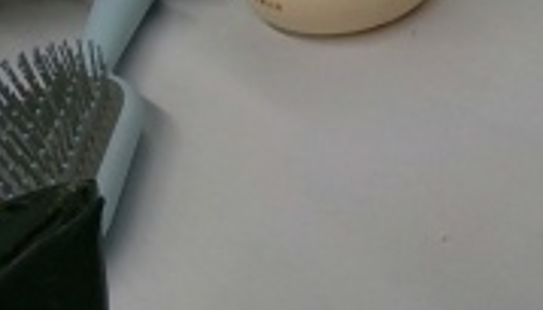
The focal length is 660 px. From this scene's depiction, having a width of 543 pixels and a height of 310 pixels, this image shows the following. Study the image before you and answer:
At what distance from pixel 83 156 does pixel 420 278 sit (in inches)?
5.09

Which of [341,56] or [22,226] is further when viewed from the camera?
[341,56]

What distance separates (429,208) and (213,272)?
77mm

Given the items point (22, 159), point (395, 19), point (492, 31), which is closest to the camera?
point (22, 159)

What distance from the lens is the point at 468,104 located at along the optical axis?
10.23 inches

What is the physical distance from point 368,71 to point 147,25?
0.134 m

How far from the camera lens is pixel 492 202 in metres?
0.221

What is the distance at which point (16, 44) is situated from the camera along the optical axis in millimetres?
377

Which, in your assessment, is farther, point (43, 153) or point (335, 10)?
point (335, 10)

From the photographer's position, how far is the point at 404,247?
216 millimetres

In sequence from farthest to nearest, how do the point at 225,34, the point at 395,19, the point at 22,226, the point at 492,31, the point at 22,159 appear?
1. the point at 225,34
2. the point at 395,19
3. the point at 492,31
4. the point at 22,159
5. the point at 22,226

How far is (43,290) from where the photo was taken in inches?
2.88

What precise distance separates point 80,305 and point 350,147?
0.186 m

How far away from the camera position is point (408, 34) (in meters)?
0.305

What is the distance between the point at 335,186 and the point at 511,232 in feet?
0.217

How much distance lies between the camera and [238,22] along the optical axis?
34.4 cm

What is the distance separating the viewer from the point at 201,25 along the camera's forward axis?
350mm

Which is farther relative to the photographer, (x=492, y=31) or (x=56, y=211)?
(x=492, y=31)

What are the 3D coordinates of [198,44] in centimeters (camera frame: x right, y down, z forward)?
(-3.5, -5.5, 33.7)

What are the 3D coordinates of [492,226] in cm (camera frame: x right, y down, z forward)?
(7.4, 2.4, 21.3)

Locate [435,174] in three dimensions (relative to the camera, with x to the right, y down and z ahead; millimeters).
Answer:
(60, 7, 236)

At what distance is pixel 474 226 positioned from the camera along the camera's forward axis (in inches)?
8.45
